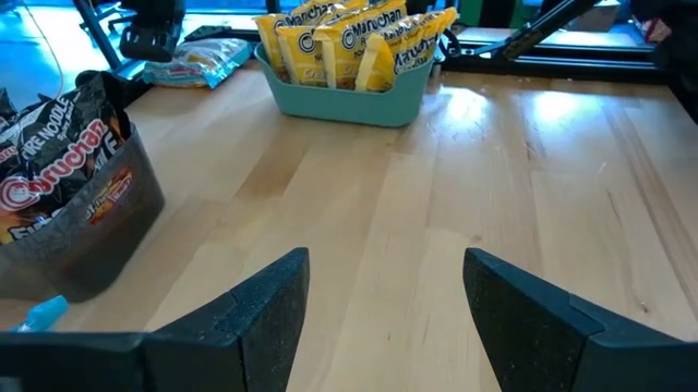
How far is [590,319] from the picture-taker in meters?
0.06

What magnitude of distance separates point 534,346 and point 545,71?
1.709 feet

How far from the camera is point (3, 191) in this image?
219 mm

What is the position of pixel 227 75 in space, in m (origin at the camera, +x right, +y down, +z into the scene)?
(-0.190, -0.189, 0.535)

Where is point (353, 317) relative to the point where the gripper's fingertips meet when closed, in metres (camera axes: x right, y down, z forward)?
(-0.009, 0.067, 0.146)

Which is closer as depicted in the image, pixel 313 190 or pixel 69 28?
pixel 313 190

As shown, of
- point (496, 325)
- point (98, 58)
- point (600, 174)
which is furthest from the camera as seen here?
point (98, 58)

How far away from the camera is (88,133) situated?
0.842 ft

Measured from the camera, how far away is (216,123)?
1.482 feet

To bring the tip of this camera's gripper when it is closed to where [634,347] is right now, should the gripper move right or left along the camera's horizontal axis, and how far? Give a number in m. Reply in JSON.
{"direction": "right", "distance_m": 0.030}

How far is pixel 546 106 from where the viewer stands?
44.2cm

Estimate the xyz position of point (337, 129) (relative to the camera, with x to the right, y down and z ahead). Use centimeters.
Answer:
(-1.8, -8.5, 42.8)

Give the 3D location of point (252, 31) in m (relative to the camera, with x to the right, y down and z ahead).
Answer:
(-0.177, -0.299, 0.622)

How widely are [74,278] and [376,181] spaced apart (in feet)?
0.86

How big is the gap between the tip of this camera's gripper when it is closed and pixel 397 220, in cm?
21.2

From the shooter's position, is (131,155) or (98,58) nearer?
(131,155)

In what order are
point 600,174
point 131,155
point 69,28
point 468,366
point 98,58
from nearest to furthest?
point 468,366, point 131,155, point 600,174, point 98,58, point 69,28

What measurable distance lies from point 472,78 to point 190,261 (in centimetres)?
43.3

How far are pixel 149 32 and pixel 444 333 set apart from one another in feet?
1.65

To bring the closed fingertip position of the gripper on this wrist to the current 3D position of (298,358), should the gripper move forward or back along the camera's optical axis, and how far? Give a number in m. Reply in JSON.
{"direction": "forward", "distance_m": 0.127}

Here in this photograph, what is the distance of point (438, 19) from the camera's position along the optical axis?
37.1 cm

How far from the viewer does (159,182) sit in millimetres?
374

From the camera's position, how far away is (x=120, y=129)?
0.915 feet

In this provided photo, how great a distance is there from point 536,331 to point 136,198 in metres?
0.32

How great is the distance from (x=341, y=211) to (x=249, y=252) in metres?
0.09

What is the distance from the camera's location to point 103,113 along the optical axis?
264 mm

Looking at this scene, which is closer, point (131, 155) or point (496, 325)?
point (496, 325)
